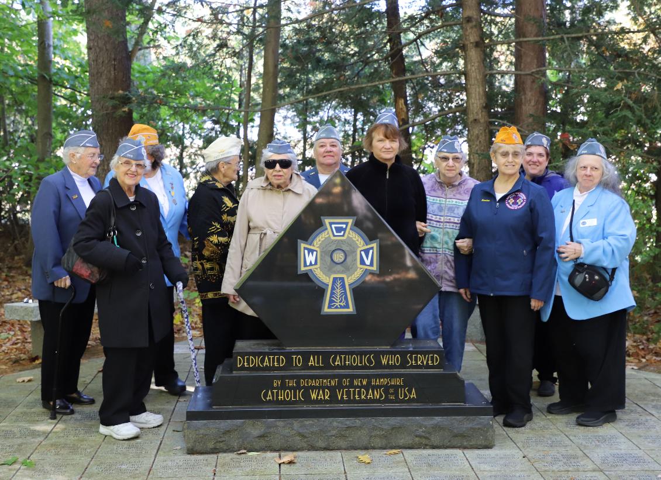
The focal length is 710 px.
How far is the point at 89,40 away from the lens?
8.63 meters

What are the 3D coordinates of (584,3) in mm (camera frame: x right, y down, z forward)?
(3157, -2935, 8828)

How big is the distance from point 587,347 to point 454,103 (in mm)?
6438

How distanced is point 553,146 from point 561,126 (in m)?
1.27

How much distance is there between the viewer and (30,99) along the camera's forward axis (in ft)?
39.7

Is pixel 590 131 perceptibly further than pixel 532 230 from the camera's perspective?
Yes

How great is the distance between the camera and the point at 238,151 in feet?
16.2

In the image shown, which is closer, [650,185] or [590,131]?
[590,131]

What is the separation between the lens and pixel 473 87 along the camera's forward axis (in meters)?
7.42

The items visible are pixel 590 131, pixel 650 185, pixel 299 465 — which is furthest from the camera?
pixel 650 185

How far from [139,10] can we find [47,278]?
4.51 meters

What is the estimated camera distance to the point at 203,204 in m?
4.84

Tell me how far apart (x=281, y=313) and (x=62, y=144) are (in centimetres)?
1103

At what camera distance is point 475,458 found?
157 inches

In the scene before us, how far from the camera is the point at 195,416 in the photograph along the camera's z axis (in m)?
4.07

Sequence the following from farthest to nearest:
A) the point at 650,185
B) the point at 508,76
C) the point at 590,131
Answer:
the point at 508,76, the point at 650,185, the point at 590,131

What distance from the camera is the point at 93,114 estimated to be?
28.0 ft

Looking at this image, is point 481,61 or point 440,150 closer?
point 440,150

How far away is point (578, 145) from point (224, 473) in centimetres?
503

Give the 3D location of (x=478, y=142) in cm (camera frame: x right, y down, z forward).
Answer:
(158, -104, 759)

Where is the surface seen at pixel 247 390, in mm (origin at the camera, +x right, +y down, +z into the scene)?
(-487, 878, 4152)

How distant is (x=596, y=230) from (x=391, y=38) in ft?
19.6

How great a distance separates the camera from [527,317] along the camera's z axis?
4523 millimetres
